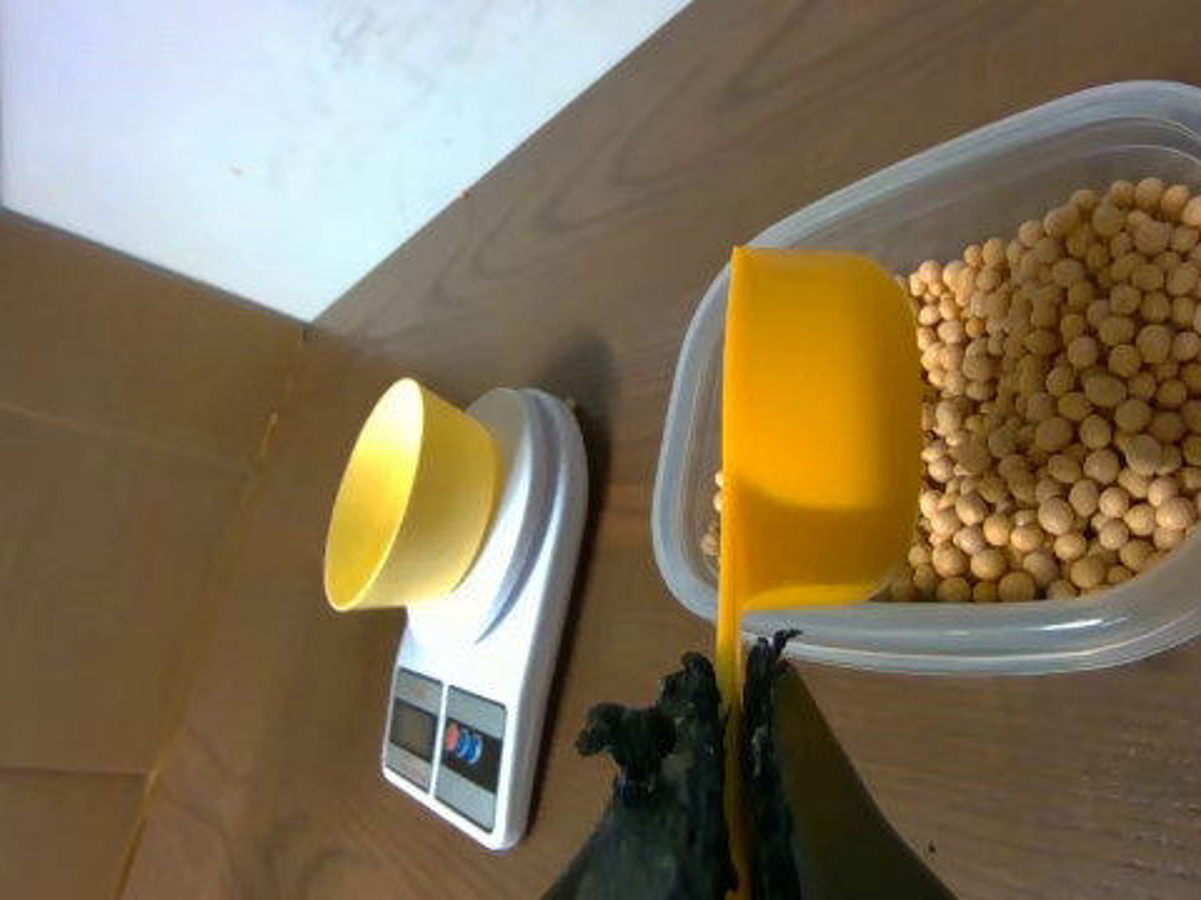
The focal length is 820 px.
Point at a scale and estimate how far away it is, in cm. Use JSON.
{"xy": [476, 658], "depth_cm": 39.7}
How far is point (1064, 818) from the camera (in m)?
0.195
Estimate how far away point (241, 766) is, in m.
0.723
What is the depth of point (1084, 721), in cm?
19.9
